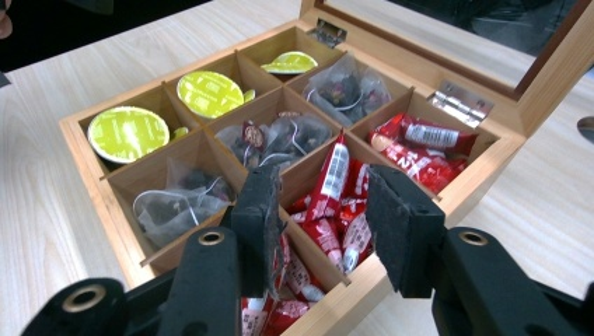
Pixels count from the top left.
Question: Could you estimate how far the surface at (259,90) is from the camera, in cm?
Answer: Maybe 26.4 centimeters.

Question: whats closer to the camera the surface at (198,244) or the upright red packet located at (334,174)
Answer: The surface at (198,244).

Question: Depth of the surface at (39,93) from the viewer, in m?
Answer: It's roughly 0.375 meters from the lens.

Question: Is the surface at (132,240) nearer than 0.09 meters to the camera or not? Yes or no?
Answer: No

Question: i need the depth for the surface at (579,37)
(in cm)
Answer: Roughly 16.0 centimeters from the viewpoint.

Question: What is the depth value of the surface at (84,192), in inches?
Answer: 10.8 inches.

